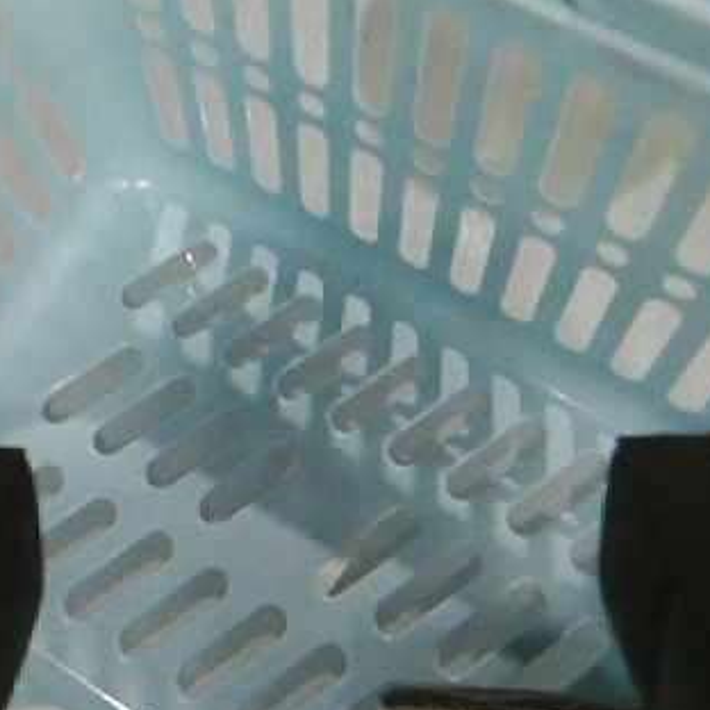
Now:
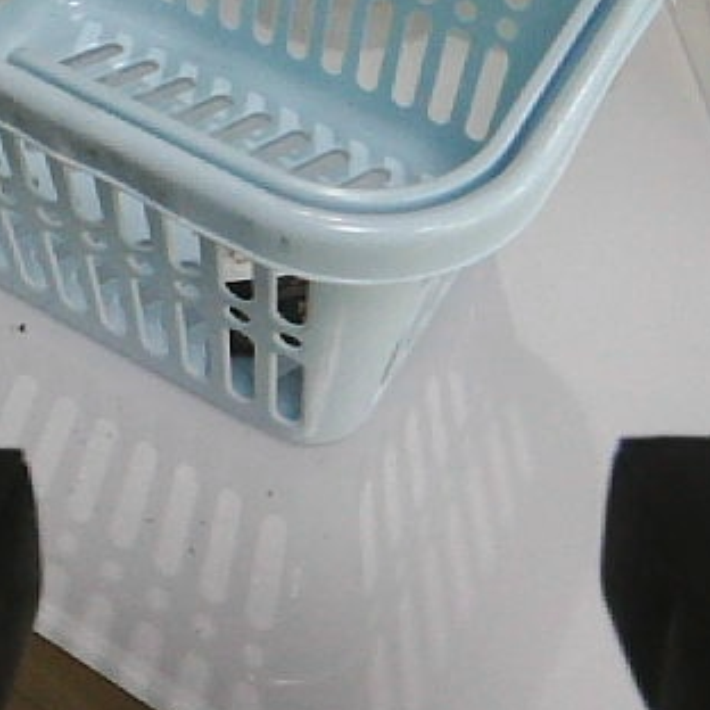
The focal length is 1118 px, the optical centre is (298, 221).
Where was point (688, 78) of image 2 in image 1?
out of view
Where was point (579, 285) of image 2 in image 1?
out of view
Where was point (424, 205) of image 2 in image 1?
out of view
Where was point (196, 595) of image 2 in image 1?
out of view
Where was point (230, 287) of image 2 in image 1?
out of view
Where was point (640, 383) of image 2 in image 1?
out of view
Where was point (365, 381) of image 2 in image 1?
out of view
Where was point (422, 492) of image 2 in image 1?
out of view
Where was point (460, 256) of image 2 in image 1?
out of view
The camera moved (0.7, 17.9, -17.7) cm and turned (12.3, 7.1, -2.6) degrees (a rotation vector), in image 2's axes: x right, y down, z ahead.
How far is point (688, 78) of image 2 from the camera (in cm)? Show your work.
In image 1: out of view, so can't triangulate
Depth ≈ 58.5 cm
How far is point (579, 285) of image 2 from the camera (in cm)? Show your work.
In image 1: out of view, so can't triangulate
Depth ≈ 49.9 cm
